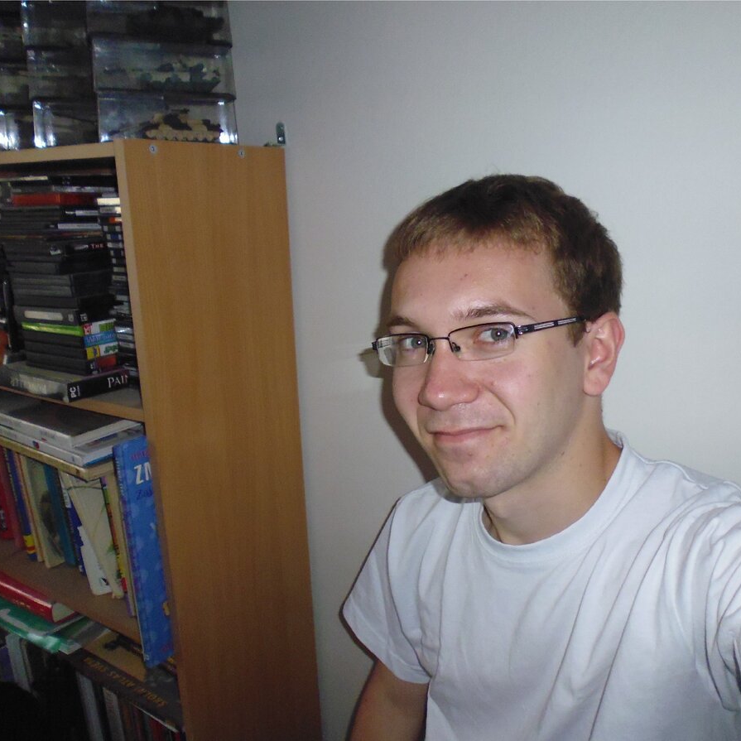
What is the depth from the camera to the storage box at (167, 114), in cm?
87.1
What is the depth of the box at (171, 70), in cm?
85.7
